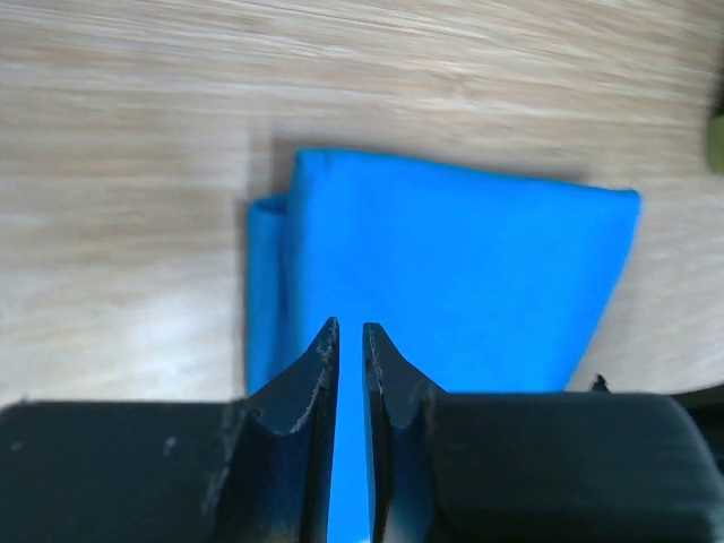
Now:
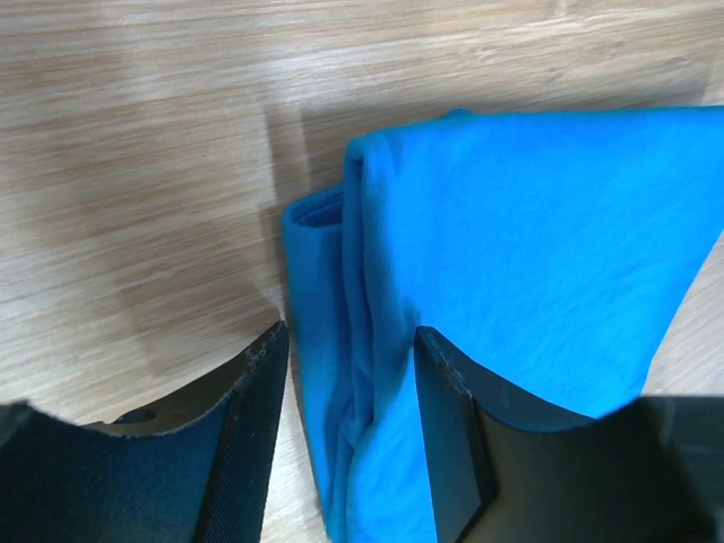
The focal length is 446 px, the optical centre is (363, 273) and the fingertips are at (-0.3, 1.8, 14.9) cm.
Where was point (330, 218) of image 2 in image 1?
[281, 208]
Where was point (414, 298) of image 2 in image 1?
[330, 274]
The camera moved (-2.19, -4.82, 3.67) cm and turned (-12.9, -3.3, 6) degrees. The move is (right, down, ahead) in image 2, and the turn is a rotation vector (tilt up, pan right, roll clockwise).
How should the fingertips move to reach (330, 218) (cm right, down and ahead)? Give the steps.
Same point in image 1: (281, 208)
Lens distortion: small
Without the rotation = (281, 208) rotated by (12.9, 3.3, -6) degrees = (291, 110)
Shift in y = 110 - 218 = -108 px
Pixels from centre = 110 - 273 = -163 px
Depth = (focal length * move down - pixels from centre * move ahead) / shift = (446 * (-4.82) - (-163) * 3.67) / (-108) = (-2149.72 - (-598.21)) / (-108) = -1551.51 / (-108) = 14.4 cm
Right of the camera = (x - centre x) * depth / focal length = (330 - 363) * 14.4 / 446 = -1.1 cm
Down from the camera = (y - centre y) * depth / focal length = (218 - 273) * 14.4 / 446 = -1.8 cm
From the fingertips = (right, down, depth) - fingertips = (-1.1, -1.8, 14.4) - (-0.3, 1.8, 14.9) = (-0.8, -3.6, -0.5) cm
Is that point where the fingertips would close? no
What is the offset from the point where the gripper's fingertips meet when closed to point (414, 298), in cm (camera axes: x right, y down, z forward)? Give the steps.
Same point in image 1: (330, 274)
Lens distortion: small
Without the rotation = (330, 274) rotated by (12.9, 3.3, -6) degrees = (350, 174)
Shift in y = 174 - 298 = -124 px
Pixels from centre = 174 - 273 = -99 px
Depth = (focal length * move down - pixels from centre * move ahead) / shift = (446 * (-4.82) - (-99) * 3.67) / (-124) = (-2149.72 - (-363.33)) / (-124) = -1786.39 / (-124) = 14.4 cm
Right of the camera = (x - centre x) * depth / focal length = (414 - 363) * 14.4 / 446 = 1.6 cm
Down from the camera = (y - centre y) * depth / focal length = (298 - 273) * 14.4 / 446 = 0.8 cm
From the fingertips = (right, down, depth) - fingertips = (1.6, 0.8, 14.4) - (-0.3, 1.8, 14.9) = (1.9, -1.0, -0.5) cm
Is that point where the fingertips would close? maybe
